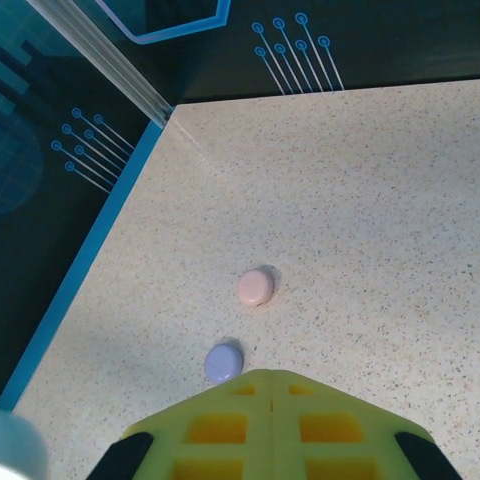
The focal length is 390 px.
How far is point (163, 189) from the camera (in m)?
0.707
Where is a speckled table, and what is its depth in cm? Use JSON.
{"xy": [445, 230], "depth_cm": 42.8}
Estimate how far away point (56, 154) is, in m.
0.708
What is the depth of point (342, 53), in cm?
54.3
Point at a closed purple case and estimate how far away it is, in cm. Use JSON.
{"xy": [223, 361], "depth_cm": 47.3}
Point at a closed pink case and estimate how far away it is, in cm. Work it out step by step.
Pixel: (257, 288)
Edges: (237, 287), (274, 287)
Span in the image = 274 - 237 = 37 px
True span: about 4.9 cm
Distance = focal length * true span / span in the image = 390 * 4.9 / 37 = 51.6 cm
